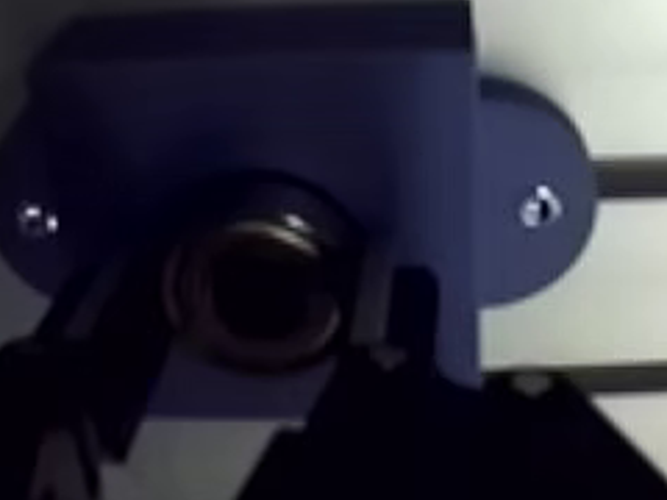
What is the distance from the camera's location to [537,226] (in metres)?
0.19

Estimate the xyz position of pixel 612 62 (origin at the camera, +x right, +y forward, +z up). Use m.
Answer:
(0.050, 0.187, 0.034)

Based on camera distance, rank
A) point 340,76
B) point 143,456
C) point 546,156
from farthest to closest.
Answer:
point 143,456, point 546,156, point 340,76

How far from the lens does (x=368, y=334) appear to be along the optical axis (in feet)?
0.51

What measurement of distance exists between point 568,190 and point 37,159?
3.92 inches

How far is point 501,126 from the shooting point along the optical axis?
18.6 cm

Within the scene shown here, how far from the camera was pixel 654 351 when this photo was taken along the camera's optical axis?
0.719ft

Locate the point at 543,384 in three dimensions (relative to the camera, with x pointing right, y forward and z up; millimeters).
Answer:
(25, 127, -16)

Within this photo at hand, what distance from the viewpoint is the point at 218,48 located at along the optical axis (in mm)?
172

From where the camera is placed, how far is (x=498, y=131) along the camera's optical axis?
187 millimetres

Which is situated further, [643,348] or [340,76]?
[643,348]

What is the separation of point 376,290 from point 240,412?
0.152 ft

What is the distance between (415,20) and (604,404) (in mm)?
102

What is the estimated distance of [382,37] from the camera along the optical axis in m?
0.17

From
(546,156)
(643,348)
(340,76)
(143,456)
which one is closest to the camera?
(340,76)

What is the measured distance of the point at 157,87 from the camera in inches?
6.72

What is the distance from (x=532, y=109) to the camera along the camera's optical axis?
0.19 metres

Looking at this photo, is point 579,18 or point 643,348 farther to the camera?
point 643,348

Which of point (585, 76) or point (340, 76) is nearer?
point (340, 76)

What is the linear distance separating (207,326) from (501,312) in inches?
2.70

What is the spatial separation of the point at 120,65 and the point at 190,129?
0.02 metres

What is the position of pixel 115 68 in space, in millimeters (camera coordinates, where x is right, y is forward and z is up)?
(-36, 170, 29)

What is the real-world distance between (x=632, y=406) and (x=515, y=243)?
0.195 feet
